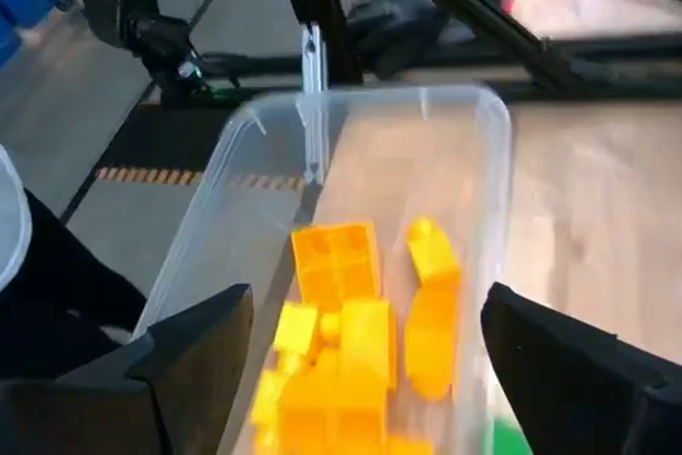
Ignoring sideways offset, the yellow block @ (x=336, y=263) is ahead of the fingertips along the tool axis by 20.5 cm.
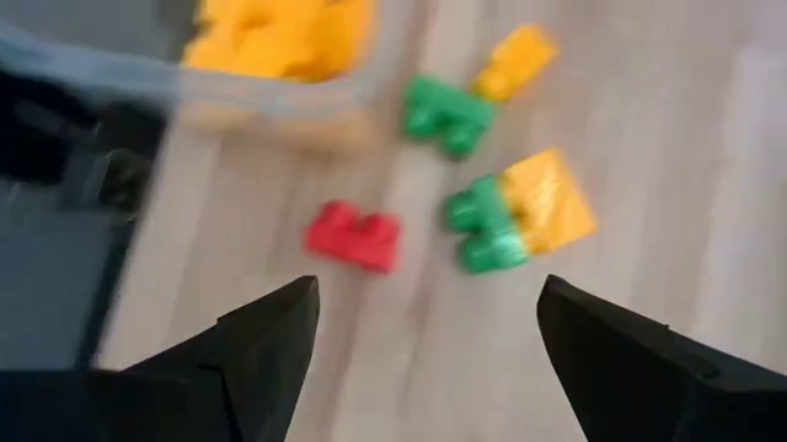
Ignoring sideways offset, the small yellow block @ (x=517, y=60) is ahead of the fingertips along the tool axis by 20.2 cm.
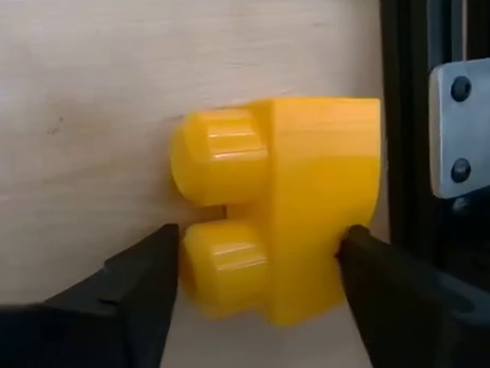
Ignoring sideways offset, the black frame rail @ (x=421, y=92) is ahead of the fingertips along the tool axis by 2.2 cm.
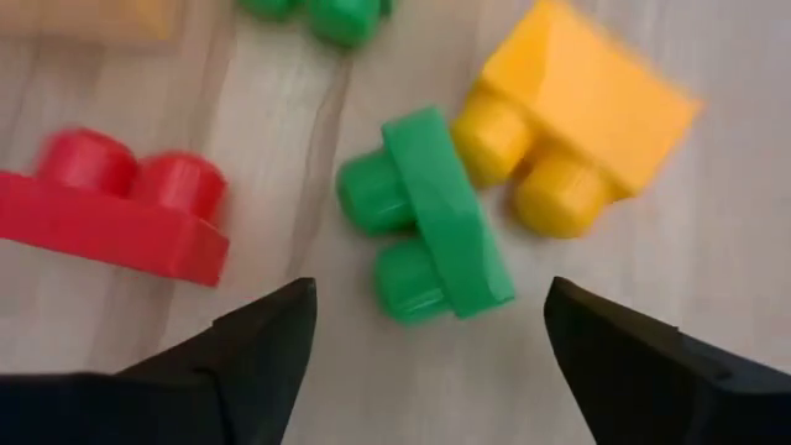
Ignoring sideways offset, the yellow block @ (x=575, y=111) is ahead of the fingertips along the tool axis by 3.0 cm.
